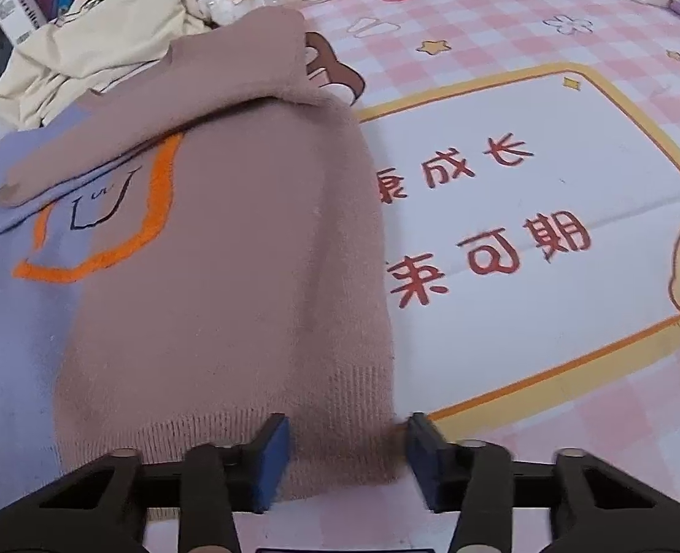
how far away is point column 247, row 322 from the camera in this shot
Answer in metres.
0.202 m
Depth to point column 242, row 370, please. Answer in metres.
0.187 m
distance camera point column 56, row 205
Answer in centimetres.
31.8 cm
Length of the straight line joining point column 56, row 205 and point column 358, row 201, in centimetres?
25.9 cm
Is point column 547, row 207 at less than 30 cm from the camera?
Yes
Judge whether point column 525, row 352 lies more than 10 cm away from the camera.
Yes
